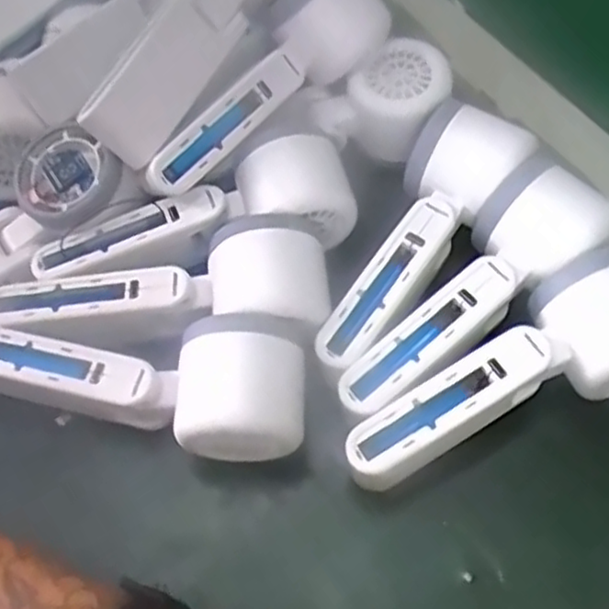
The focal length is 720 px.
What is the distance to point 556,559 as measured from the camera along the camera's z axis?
32.5 centimetres

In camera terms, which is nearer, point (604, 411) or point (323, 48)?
point (604, 411)

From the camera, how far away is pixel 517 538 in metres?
0.33

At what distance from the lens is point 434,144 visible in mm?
368

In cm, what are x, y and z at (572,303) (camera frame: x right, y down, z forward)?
(12.0, -0.1, 32.6)

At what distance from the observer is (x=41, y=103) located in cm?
38.0

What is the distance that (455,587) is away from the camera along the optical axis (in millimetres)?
322

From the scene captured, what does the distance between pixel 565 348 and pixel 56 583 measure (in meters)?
0.23

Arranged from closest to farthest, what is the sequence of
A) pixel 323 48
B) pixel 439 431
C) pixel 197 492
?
pixel 439 431 < pixel 197 492 < pixel 323 48

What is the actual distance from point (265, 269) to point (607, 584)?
0.20 metres

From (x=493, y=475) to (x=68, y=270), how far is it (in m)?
0.23

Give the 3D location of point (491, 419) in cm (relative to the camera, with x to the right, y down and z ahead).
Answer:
(8.9, 5.4, 34.7)

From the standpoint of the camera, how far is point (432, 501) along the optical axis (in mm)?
340

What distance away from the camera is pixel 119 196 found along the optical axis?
0.36 m

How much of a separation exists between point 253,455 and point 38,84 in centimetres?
22.1

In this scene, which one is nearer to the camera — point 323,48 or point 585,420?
point 585,420

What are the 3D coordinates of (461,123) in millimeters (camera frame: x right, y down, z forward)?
(81, -94, 368)

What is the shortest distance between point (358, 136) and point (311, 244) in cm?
8.2

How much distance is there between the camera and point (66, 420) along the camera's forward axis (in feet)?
1.19

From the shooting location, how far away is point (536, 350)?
12.66 inches

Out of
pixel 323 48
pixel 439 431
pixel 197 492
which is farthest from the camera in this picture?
pixel 323 48

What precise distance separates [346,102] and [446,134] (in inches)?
2.49

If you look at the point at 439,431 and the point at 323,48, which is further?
the point at 323,48
